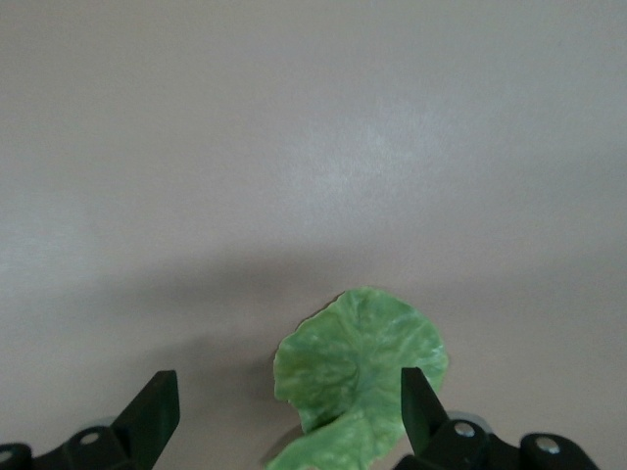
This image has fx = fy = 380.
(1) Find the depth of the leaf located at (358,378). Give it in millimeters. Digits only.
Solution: 256
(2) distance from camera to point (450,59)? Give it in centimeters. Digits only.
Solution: 24.5
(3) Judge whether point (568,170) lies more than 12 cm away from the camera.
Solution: Yes.
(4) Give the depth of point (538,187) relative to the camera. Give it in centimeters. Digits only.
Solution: 25.1
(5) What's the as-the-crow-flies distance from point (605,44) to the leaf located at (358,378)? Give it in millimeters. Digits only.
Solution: 274
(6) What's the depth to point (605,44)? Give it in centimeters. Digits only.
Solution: 24.6
